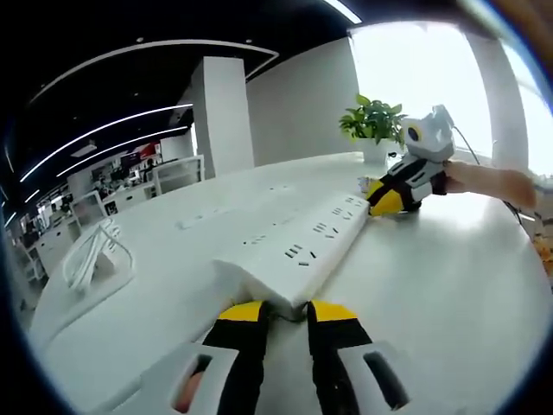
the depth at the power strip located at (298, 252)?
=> Approximately 5.4 in.
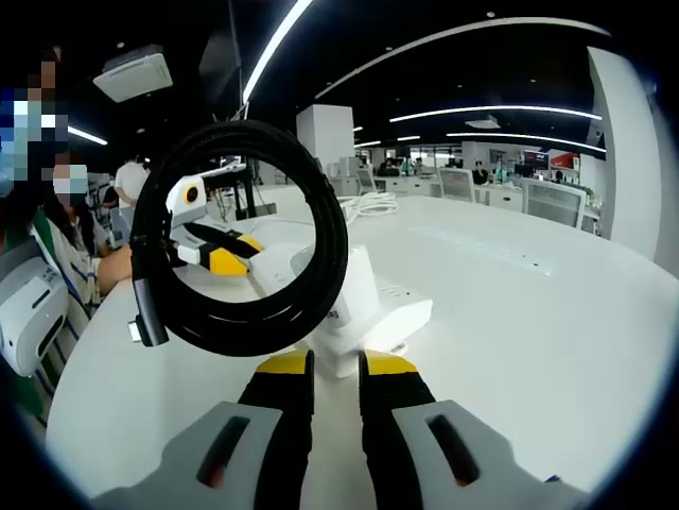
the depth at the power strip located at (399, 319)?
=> Approximately 5.6 in.
